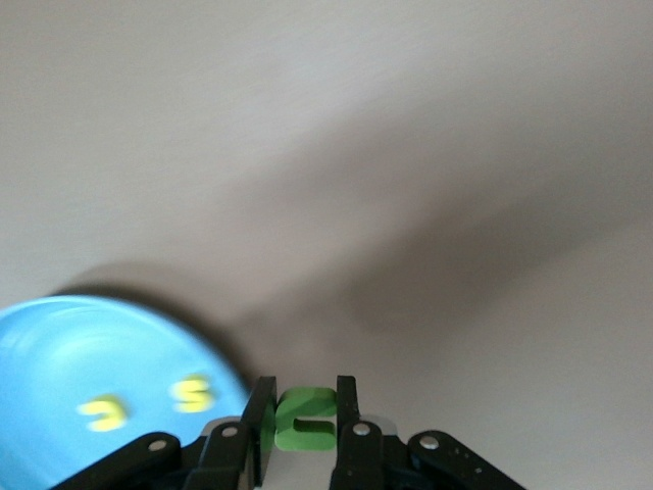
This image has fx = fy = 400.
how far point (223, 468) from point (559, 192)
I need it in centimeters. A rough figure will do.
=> About 20 cm, straight-line.
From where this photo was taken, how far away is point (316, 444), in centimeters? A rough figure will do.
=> 15 cm.
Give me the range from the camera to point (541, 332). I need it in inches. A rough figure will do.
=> Its depth is about 9 in.
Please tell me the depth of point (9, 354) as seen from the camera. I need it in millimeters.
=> 251 mm, roughly.
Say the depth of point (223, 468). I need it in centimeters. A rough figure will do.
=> About 9 cm from the camera.
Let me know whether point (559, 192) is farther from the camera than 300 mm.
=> No.
